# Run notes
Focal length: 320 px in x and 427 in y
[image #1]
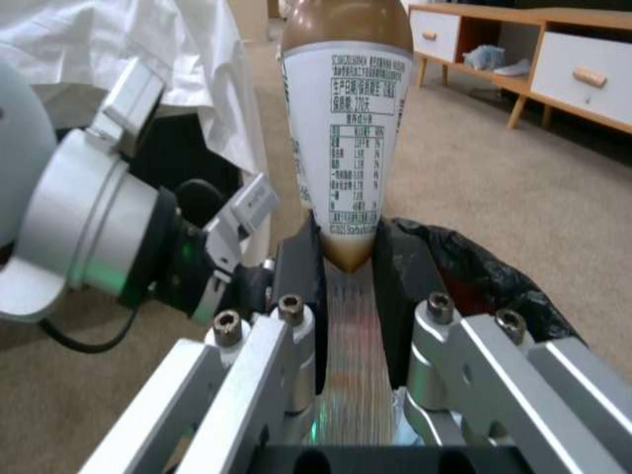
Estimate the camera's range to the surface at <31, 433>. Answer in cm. 55.7 cm.
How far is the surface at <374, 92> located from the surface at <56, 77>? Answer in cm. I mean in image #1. 62.2 cm.
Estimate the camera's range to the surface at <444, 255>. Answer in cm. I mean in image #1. 26.0 cm.
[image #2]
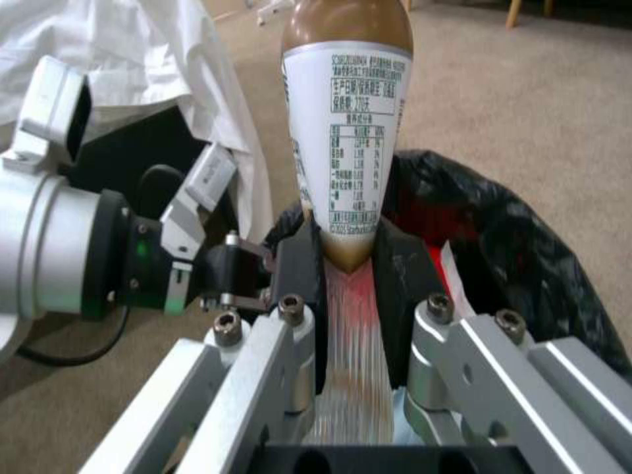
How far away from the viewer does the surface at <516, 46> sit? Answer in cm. 132.6 cm.
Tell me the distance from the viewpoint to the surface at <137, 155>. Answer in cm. 61.7 cm.
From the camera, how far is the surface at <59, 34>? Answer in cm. 50.1 cm.
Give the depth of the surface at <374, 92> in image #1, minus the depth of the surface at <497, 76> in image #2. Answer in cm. -110.2 cm.
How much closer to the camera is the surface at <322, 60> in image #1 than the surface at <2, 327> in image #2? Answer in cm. 9.1 cm.
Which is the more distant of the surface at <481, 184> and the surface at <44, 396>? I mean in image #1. The surface at <481, 184>.
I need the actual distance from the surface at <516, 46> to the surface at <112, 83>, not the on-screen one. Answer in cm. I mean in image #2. 147.2 cm.
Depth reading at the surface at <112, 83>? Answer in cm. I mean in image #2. 53.4 cm.
